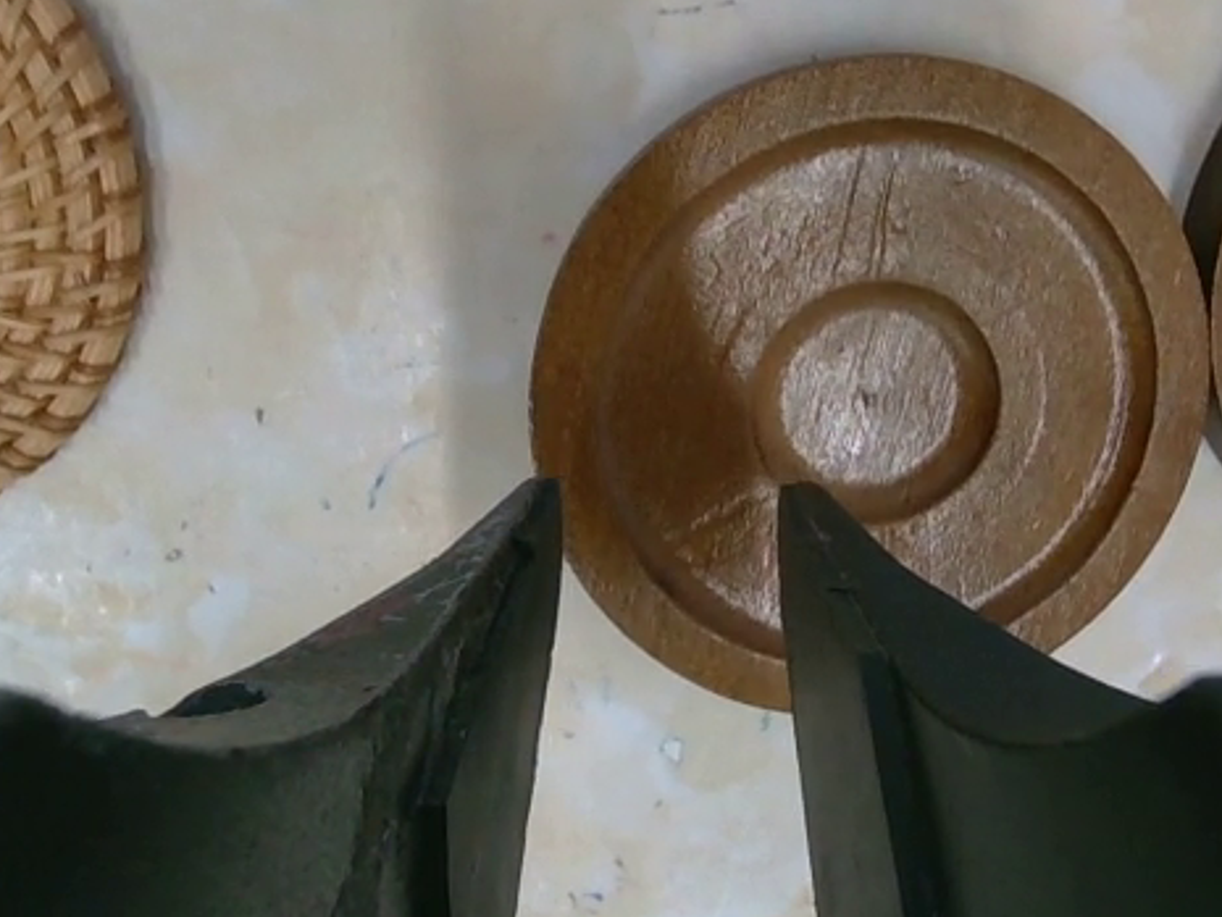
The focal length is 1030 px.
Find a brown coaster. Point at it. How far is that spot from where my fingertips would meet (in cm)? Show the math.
Where the fingertips would meet: at (670, 500), depth ≈ 14.9 cm
Brown coaster: at (886, 279), depth ≈ 16.0 cm
Forward = object depth - fingertip depth = 16.0 - 14.9 = 1.1 cm
Right of the fingertips ≈ 3.3 cm
Down from the fingertips ≈ -3.3 cm
Total distance = √(forward² + right² + down²) = √(1.1² + 3.3² + (-3.3)²) = 4.8 cm
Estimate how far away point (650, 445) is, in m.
0.162
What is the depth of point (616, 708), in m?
0.183
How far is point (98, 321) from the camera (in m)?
0.153
